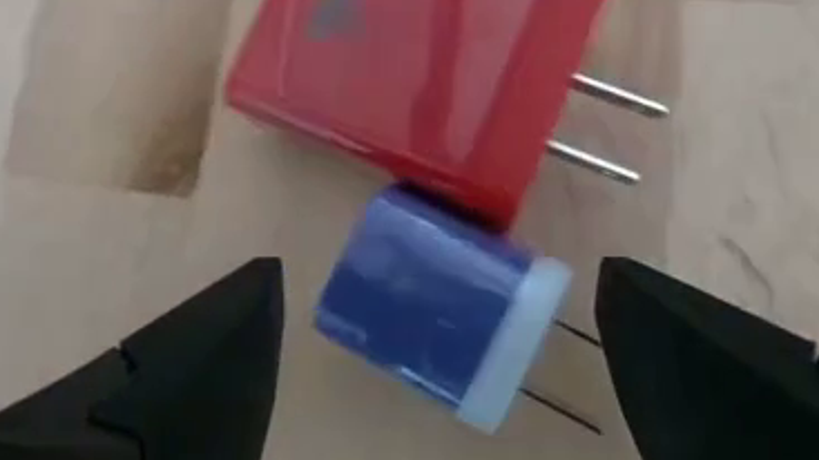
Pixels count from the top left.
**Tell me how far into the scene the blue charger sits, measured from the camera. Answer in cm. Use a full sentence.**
In this image, the depth of the blue charger is roughly 11.2 centimetres.

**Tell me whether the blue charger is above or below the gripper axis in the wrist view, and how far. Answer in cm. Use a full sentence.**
The up/down move of the end effector in its own frame that lines it up with the blue charger is 0.4 centimetres down.

